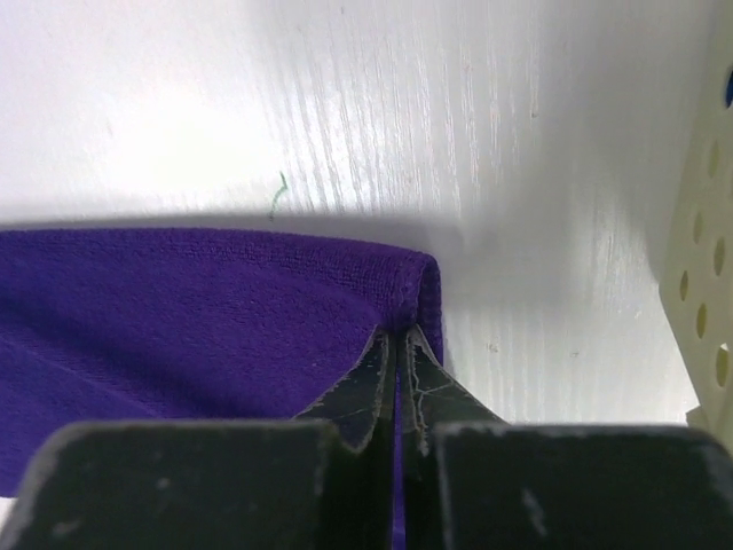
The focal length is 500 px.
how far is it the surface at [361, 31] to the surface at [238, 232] 7.2 cm.
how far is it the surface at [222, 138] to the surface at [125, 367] 11.2 cm.
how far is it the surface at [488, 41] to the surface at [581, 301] 7.7 cm.
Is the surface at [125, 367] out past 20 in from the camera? No.
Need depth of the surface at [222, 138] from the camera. 15.2 cm.
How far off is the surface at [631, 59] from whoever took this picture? 11.3 cm.
